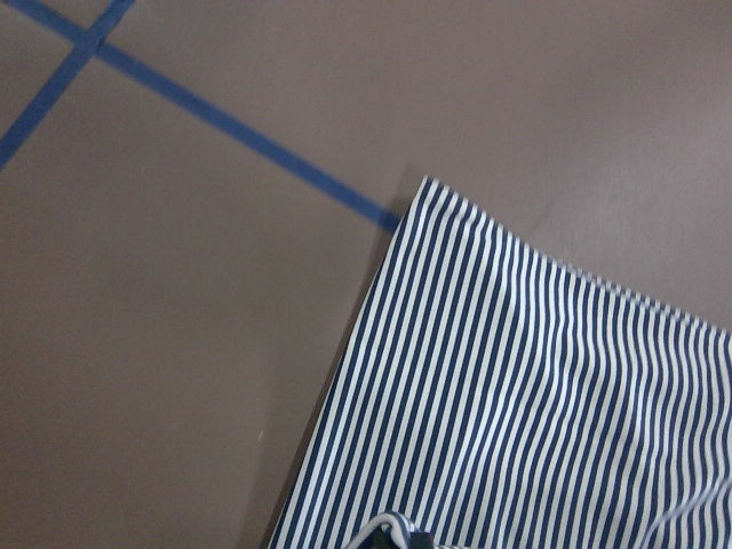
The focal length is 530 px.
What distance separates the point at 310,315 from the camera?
269 millimetres

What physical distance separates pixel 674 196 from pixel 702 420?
12.9 centimetres

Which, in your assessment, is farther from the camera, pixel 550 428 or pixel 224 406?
pixel 550 428

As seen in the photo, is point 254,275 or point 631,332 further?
point 631,332

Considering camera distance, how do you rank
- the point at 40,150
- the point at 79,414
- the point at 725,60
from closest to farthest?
1. the point at 79,414
2. the point at 40,150
3. the point at 725,60

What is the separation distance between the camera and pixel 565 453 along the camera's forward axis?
0.27 metres

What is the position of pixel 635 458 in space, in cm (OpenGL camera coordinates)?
(14.0, -9.4, -27.6)

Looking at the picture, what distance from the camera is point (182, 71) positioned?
285 mm

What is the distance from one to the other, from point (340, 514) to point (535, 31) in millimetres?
296

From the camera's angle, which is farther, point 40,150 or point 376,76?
point 376,76

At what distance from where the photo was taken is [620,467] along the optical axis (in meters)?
0.28

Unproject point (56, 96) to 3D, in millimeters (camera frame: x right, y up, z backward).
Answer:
(-158, 92, -271)

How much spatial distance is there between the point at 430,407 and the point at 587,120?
195mm

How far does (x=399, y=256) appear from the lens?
0.916 feet

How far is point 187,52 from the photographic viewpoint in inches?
11.31

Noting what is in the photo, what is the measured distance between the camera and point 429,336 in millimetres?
272

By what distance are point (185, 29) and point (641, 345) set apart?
303 mm

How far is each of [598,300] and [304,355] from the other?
0.16 m

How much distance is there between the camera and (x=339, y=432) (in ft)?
0.84

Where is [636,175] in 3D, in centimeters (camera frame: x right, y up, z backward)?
(15.9, 6.0, -31.4)

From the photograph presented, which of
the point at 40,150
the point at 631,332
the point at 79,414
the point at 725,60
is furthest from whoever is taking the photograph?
the point at 725,60

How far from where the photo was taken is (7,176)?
0.850 feet

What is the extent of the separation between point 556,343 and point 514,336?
0.03 m
